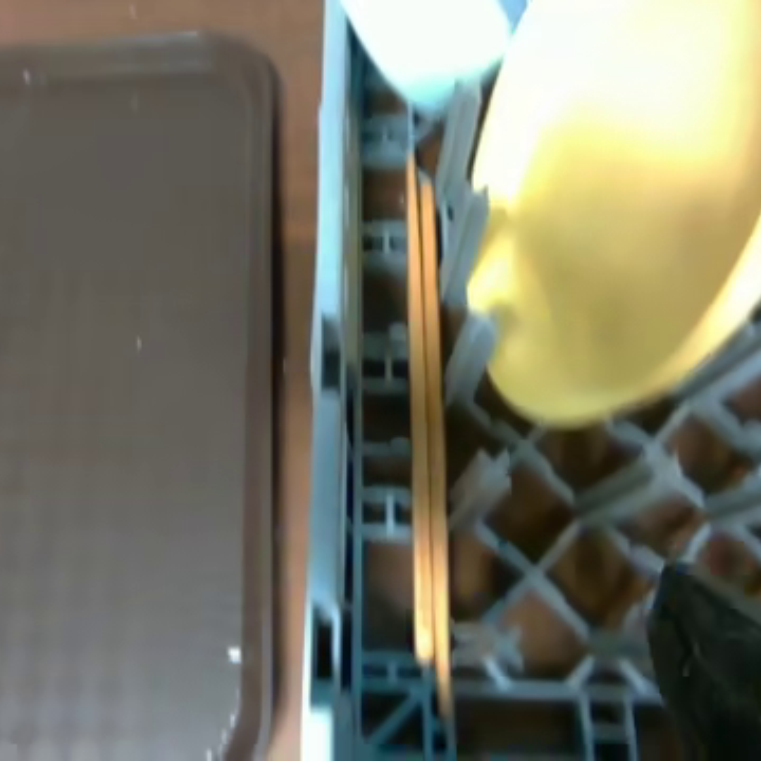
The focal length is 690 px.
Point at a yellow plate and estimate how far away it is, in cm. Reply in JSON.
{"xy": [643, 212], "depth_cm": 24.1}
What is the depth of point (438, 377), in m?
0.309
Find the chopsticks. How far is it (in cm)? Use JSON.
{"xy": [428, 423], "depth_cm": 30.5}
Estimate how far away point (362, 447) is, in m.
0.307
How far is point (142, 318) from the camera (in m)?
0.351
